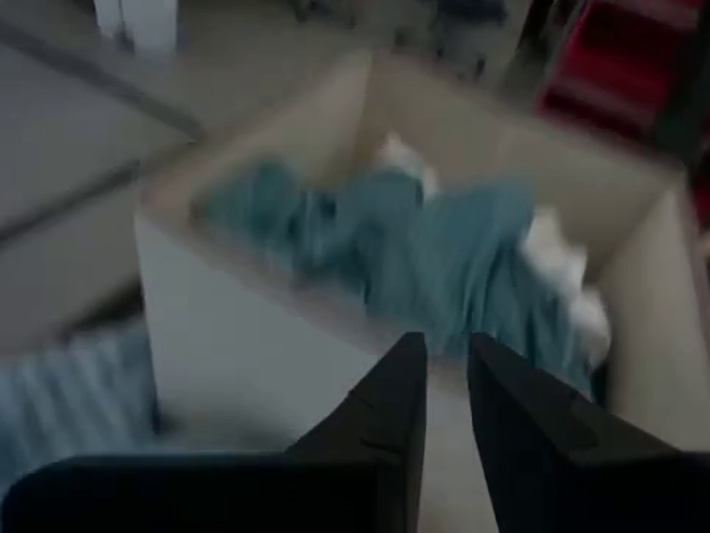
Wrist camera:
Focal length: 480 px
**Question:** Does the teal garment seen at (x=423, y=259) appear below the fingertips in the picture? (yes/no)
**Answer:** No.

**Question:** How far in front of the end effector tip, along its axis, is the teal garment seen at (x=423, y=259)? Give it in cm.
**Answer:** Around 18.1 centimeters forward.

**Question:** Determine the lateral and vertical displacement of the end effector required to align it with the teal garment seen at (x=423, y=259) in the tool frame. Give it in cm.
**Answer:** Move 0.1 centimeters right and 3.8 centimeters down.

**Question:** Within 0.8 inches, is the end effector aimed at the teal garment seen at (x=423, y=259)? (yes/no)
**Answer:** No.

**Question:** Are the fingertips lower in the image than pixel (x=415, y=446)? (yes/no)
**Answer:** No.

